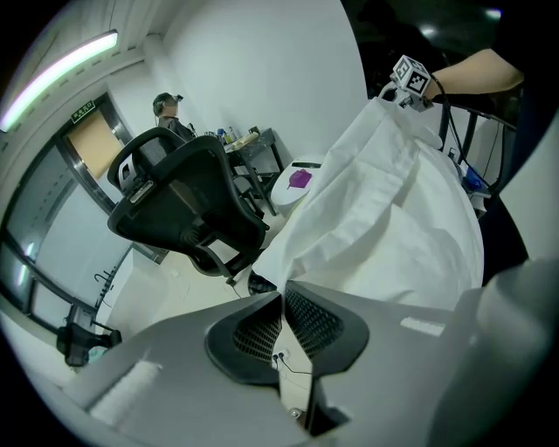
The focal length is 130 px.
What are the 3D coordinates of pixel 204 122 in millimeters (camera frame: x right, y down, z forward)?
(-1045, -1308, 1409)

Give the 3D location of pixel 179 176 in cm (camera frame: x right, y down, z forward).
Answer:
(-31.0, -12.7, 33.2)

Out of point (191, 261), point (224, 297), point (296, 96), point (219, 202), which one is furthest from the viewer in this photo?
point (224, 297)

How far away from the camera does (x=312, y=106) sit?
865 mm

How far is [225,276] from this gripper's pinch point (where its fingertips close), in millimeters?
725

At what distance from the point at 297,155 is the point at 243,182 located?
76.1cm

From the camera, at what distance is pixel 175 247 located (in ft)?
1.69

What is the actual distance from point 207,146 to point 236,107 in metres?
1.26

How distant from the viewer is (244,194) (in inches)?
30.55

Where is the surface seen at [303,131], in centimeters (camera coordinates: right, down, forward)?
(19.8, -79.6, 106.7)

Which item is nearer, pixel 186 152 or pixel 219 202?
pixel 186 152

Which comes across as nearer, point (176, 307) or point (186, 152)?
point (186, 152)

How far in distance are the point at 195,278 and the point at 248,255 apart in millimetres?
1130

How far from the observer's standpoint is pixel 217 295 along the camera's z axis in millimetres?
1078

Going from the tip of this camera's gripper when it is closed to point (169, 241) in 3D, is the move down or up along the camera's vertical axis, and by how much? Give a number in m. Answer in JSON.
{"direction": "down", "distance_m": 0.047}

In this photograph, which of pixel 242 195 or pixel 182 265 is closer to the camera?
pixel 242 195

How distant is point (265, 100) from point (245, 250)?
1273mm

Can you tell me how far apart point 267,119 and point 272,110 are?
0.345 ft

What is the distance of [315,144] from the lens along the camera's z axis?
1117mm

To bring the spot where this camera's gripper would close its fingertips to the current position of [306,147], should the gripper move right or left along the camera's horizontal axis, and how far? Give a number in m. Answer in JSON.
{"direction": "right", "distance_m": 0.230}

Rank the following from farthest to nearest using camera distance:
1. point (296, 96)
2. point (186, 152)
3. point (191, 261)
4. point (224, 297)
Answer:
point (224, 297), point (296, 96), point (191, 261), point (186, 152)

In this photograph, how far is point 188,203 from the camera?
0.43m

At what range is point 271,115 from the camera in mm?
1064

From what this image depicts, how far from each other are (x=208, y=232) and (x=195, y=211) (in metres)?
0.11

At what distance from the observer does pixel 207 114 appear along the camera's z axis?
1.29 m

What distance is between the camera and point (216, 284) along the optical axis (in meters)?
1.17

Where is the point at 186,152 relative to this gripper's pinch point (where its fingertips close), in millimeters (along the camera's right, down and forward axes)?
(-273, -238, 188)
